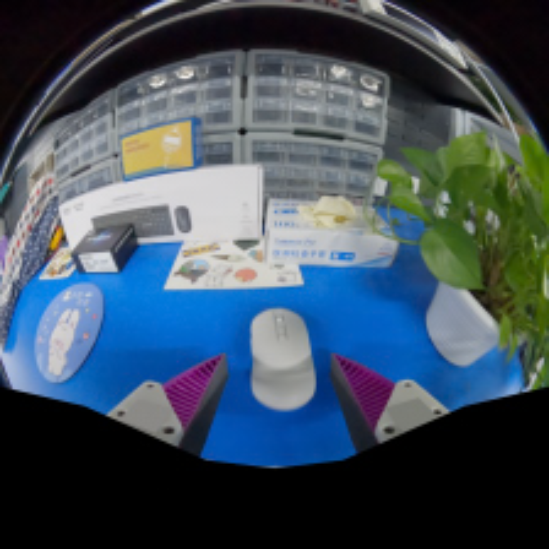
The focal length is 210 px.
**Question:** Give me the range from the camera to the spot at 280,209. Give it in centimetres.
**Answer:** 34.4 cm

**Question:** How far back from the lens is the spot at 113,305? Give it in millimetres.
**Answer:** 258 mm

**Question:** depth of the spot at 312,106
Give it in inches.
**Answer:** 11.5 in

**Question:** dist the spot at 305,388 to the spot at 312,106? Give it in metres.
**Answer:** 0.424 m

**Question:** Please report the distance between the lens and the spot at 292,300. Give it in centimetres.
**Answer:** 28.7 cm

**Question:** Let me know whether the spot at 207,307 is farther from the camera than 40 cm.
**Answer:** No

